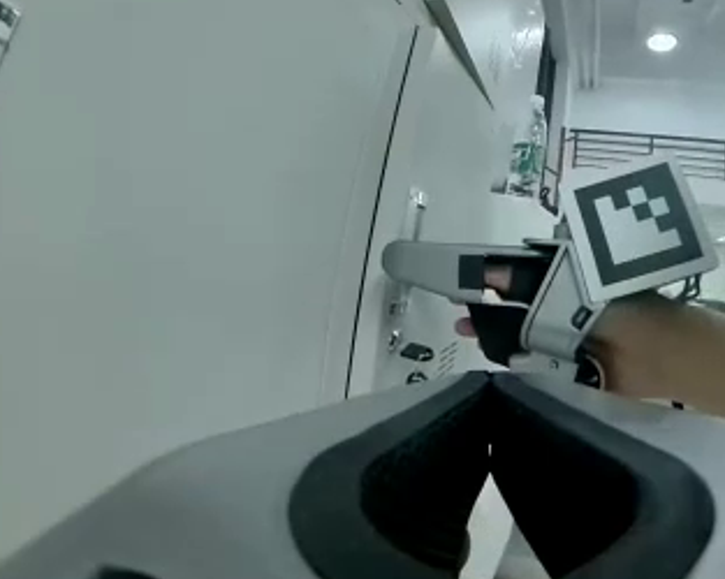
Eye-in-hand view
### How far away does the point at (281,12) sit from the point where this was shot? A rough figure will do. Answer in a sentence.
In this image, the depth of the point at (281,12) is roughly 16 cm.

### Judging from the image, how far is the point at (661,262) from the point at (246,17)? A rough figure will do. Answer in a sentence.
Measured point to point, the point at (661,262) and the point at (246,17) are 23 cm apart.

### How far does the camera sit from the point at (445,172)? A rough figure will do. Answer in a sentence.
The range from the camera to the point at (445,172) is 36 cm.

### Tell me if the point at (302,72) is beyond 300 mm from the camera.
No.

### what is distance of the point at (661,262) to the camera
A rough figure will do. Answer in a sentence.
Measured from the camera, the point at (661,262) is 12 cm away.

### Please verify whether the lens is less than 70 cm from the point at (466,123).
Yes.

